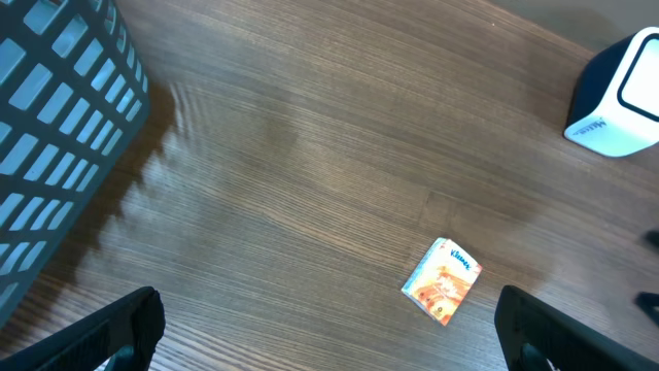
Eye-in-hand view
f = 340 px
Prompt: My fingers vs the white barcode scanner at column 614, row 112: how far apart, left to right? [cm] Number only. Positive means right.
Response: 31.9

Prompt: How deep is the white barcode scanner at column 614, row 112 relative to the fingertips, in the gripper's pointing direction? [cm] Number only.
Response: 30.0

